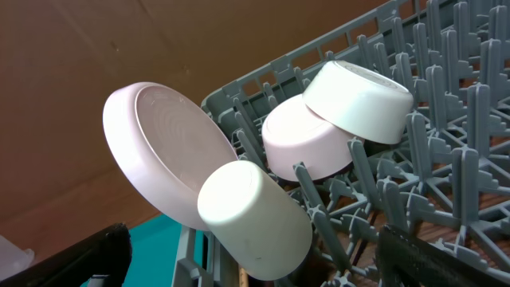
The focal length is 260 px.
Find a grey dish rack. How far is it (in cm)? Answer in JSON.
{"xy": [445, 167], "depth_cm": 24.9}
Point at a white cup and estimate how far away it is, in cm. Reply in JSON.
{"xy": [256, 219], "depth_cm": 17.9}
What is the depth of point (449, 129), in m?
0.280
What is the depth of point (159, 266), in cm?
34.0
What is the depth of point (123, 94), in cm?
23.2
